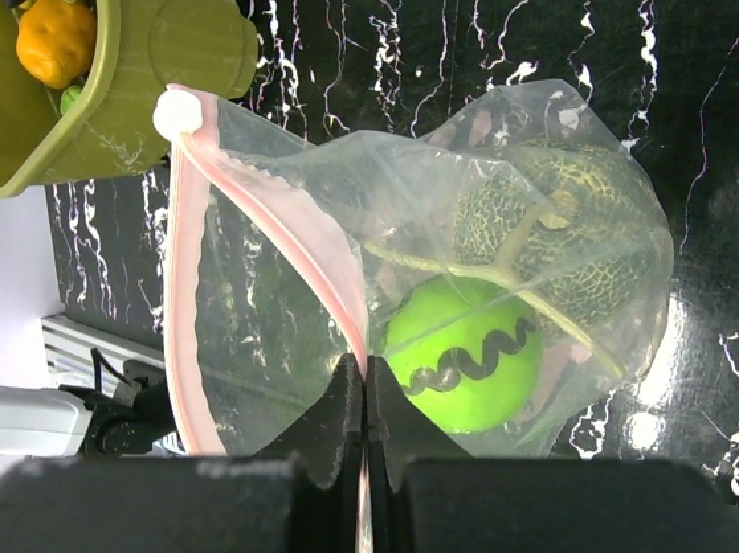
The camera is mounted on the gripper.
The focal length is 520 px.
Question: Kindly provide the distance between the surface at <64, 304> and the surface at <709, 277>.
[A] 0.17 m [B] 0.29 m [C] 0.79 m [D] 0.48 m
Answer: C

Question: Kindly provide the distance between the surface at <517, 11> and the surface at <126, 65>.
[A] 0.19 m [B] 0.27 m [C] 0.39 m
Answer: B

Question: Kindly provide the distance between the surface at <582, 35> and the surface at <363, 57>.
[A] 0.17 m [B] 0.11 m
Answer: A

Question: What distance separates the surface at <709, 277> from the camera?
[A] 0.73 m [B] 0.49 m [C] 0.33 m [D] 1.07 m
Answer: C

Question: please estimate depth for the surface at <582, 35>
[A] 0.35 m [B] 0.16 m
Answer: A

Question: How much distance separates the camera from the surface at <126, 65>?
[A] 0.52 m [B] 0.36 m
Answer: B

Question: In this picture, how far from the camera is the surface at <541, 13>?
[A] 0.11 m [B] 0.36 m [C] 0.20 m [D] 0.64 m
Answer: B

